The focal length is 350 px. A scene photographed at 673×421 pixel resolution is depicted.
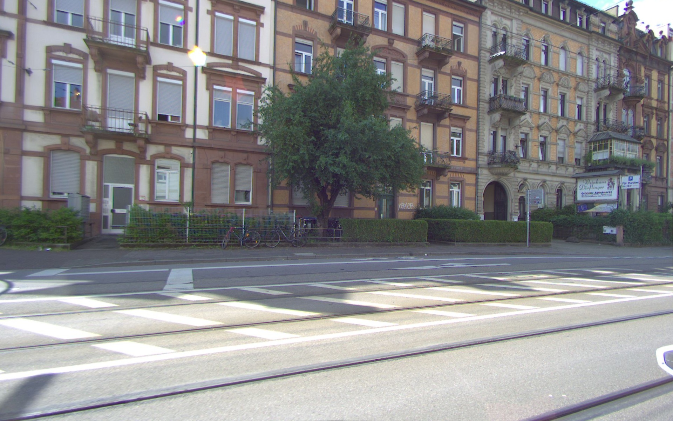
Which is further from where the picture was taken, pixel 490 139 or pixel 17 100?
pixel 490 139

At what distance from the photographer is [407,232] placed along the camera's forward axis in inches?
650

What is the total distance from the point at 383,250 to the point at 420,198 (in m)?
12.4

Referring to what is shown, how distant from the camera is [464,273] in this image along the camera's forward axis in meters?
8.89

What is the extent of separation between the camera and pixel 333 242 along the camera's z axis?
49.7 feet

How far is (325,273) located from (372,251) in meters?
4.96

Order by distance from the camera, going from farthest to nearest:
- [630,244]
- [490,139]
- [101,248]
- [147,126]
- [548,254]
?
[490,139], [630,244], [147,126], [548,254], [101,248]

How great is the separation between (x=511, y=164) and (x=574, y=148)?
30.9ft

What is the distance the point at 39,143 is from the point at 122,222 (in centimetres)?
571

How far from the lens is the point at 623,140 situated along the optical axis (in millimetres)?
29073

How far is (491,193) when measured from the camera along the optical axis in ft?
92.6

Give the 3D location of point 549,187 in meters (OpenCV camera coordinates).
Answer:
(17.28, -2.01, 28.39)

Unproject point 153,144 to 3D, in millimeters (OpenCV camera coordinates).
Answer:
(-8980, -3174, 16659)

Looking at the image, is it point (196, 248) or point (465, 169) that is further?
point (465, 169)

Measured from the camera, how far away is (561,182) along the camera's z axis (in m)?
28.9

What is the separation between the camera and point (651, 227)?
76.5 ft

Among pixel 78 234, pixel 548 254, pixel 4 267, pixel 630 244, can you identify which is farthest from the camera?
pixel 630 244

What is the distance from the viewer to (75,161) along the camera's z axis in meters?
15.5

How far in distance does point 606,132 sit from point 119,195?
116 feet

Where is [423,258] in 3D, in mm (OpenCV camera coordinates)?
(2959, 1502, 12021)

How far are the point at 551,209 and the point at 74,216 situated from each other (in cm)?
3051

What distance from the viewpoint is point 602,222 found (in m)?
22.6

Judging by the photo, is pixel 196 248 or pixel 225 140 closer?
pixel 196 248
